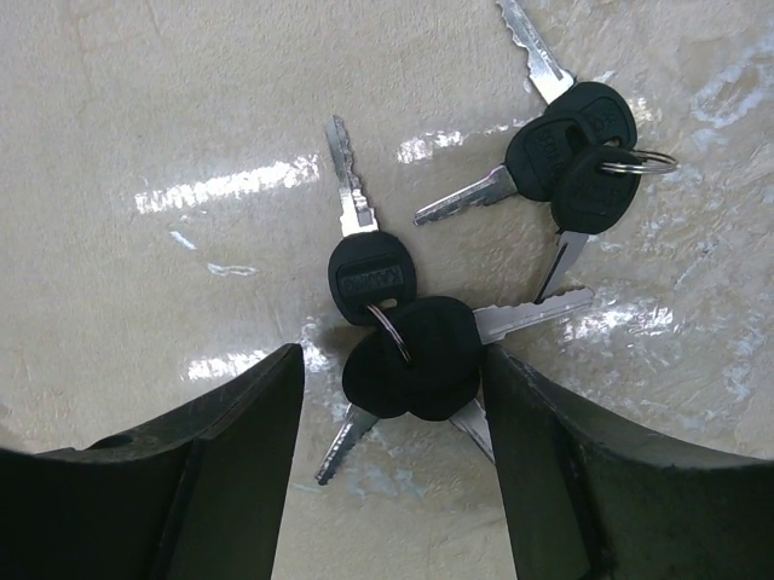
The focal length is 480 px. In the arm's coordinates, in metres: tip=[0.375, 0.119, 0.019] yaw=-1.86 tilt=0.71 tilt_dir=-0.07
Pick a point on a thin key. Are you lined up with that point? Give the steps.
Thin key: pixel (358, 422)
Spot straight below the gripper: (392, 354)
Gap right in the image ≈ -0.014 m
Gap up in the image ≈ -0.028 m
Image right, in the arm's axes = (cos(yaw), sin(yaw)) = (cos(-1.86), sin(-1.86)) = (-0.285, -0.958)
Image up, in the arm's axes = (-sin(yaw), cos(yaw)) = (0.958, -0.285)
Move = gap right · image right + gap up · image up = -0.014 · (-0.285, -0.958) + (-0.028) · (0.958, -0.285) = (-0.023, 0.021) m
Target = tip + move = (0.375, 0.119) + (-0.023, 0.021) = (0.352, 0.140) m
Length of the move = √((-0.023)² + 0.021²) = 0.031 m
Lined up (within 0.02 m)? 0.031 ≥ 0.02, so no
